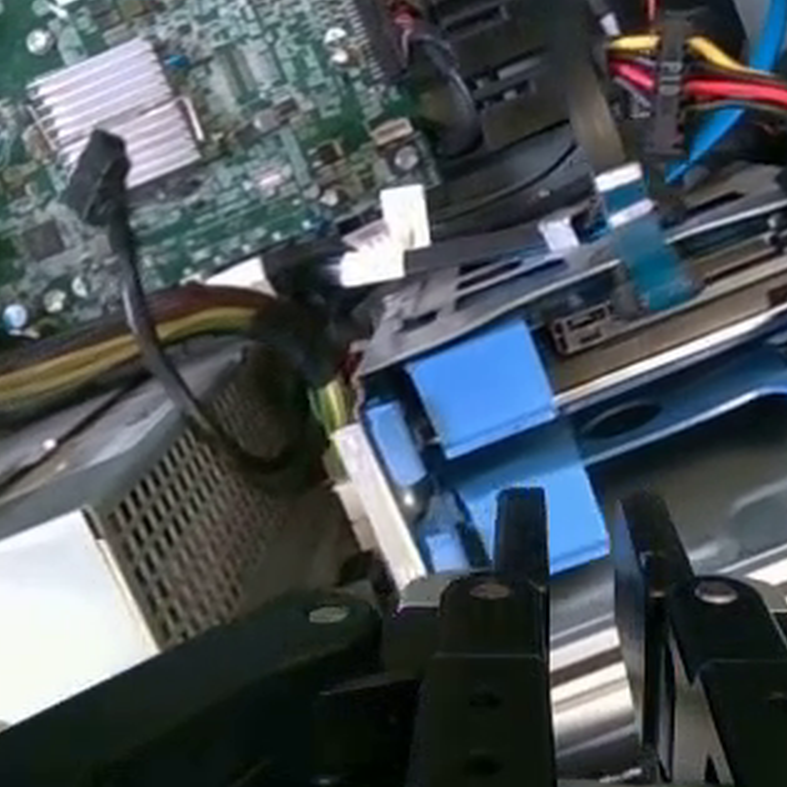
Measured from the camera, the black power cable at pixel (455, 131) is 34.0 centimeters away.
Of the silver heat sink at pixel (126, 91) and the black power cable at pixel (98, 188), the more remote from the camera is the silver heat sink.
